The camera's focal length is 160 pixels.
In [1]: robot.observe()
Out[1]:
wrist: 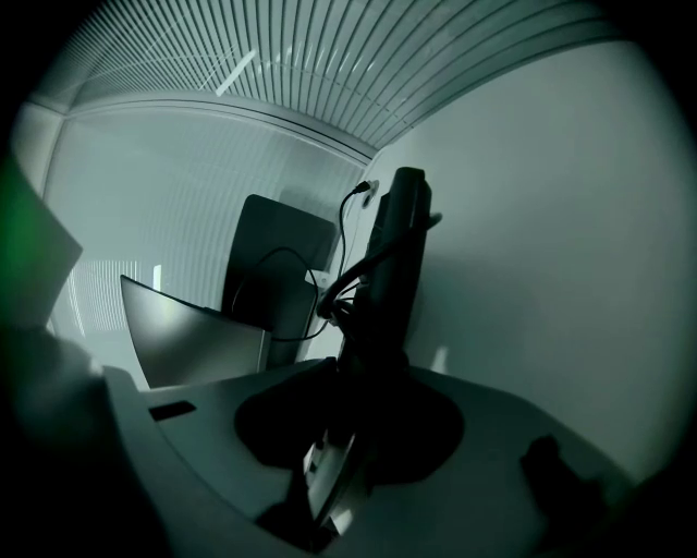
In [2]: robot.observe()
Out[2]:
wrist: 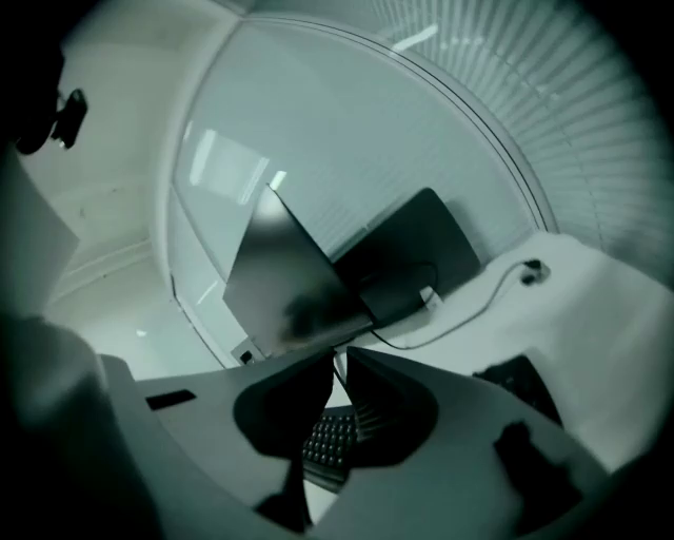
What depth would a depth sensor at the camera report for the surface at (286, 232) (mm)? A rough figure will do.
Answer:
310
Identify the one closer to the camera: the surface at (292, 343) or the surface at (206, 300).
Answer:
surface at (292, 343)
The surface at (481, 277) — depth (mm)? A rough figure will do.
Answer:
310
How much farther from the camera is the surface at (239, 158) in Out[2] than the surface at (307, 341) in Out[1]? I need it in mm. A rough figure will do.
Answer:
86
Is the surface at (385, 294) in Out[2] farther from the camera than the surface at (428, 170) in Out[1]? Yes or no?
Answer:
Yes.
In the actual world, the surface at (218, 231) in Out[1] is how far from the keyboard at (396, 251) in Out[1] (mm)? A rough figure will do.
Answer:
497
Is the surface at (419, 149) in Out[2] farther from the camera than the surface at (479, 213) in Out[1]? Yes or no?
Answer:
Yes.
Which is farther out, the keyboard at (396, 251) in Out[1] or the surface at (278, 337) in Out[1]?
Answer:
surface at (278, 337) in Out[1]
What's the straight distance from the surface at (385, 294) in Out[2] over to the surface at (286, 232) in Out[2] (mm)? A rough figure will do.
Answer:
295
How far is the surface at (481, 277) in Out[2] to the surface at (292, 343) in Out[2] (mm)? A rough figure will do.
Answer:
550
